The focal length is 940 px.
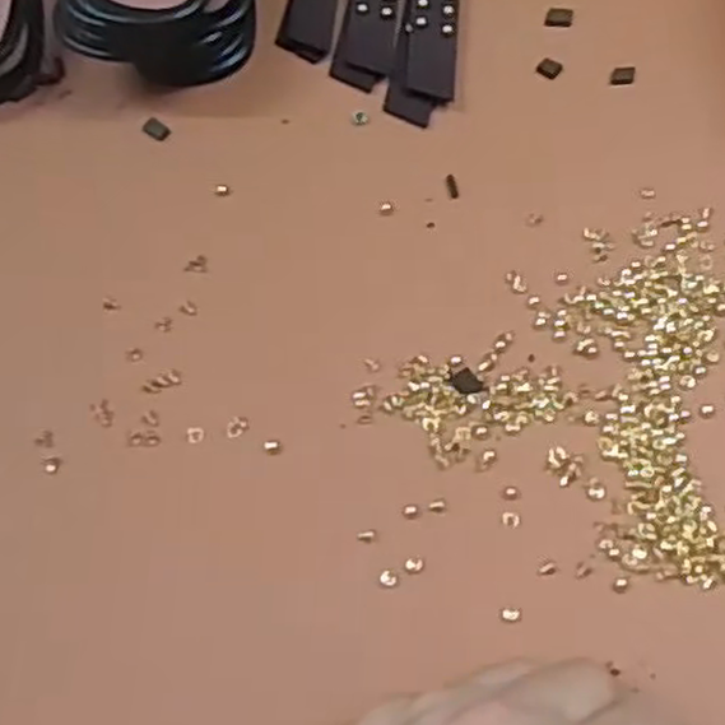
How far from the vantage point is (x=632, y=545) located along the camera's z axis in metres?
0.30

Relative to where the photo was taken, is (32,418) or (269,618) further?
(32,418)

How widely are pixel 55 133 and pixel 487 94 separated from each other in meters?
0.17

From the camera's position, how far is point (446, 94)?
37.0 centimetres

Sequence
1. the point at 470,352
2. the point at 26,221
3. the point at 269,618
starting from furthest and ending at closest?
the point at 26,221
the point at 470,352
the point at 269,618

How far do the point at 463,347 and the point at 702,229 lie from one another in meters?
0.10

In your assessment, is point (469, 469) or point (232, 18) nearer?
point (469, 469)

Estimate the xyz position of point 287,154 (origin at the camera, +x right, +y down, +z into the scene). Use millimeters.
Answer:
(-29, -81, 367)

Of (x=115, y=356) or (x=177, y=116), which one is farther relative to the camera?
(x=177, y=116)

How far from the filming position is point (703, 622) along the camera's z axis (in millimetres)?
285

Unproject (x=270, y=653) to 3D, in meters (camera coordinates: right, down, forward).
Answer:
(-0.025, 0.083, 0.283)

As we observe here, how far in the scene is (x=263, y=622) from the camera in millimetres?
287

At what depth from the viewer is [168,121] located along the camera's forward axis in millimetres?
376

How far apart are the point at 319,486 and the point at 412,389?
0.147ft

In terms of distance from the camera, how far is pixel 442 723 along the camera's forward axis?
9.22 inches

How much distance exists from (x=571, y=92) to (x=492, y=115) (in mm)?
34

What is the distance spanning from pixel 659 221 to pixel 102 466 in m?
0.21

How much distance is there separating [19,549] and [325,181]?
0.537ft

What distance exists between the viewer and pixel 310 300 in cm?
34.3

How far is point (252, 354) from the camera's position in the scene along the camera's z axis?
33.5cm

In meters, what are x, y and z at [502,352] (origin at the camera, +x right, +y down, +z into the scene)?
(0.049, -0.004, 0.326)

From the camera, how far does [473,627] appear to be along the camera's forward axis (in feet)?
0.96

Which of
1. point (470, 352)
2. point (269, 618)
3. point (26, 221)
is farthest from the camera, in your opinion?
point (26, 221)
